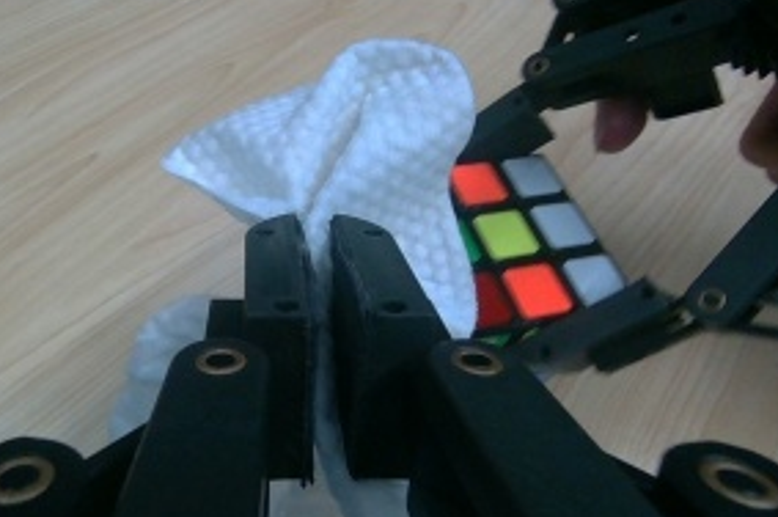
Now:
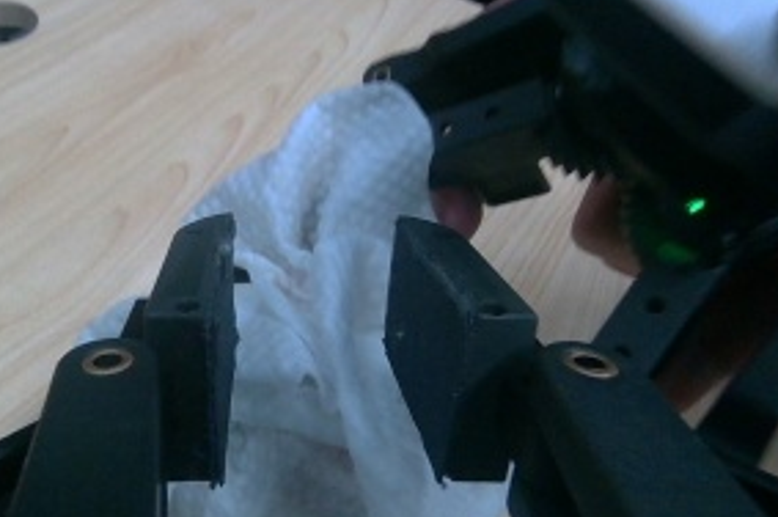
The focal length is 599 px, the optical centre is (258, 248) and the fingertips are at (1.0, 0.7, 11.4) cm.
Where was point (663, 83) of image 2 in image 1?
out of view
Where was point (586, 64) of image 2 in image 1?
out of view
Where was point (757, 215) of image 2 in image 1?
out of view
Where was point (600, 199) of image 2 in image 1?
[776, 106]
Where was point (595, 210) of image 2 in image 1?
[769, 118]
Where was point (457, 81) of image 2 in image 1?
out of view
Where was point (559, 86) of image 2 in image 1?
out of view
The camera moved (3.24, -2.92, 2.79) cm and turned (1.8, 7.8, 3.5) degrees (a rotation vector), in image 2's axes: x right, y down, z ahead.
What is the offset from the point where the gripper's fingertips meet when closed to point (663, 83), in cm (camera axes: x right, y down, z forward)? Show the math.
Same point in image 1: out of view, so can't triangulate
Estimated depth ~ 10.6 cm
Right of the camera = (x - centre x) * depth / focal length = (663 - 258) * 10.6 / 599 = 7.2 cm
Down from the camera = (y - centre y) * depth / focal length = (83 - 248) * 10.6 / 599 = -2.9 cm
Offset = (right, down, depth) - fingertips = (7.2, -2.9, 10.6) - (1.0, 0.7, 11.4) = (6.2, -3.6, -0.8) cm
Is that point where the fingertips would close? no
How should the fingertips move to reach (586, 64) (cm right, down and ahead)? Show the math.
Same point in image 1: out of view, so can't triangulate
Estimated depth ~ 12.0 cm
Right of the camera = (x - centre x) * depth / focal length = (586 - 258) * 12.0 / 599 = 6.6 cm
Down from the camera = (y - centre y) * depth / focal length = (64 - 248) * 12.0 / 599 = -3.7 cm
Offset = (right, down, depth) - fingertips = (6.6, -3.7, 12.0) - (1.0, 0.7, 11.4) = (5.6, -4.4, 0.6) cm
Is that point where the fingertips would close? no
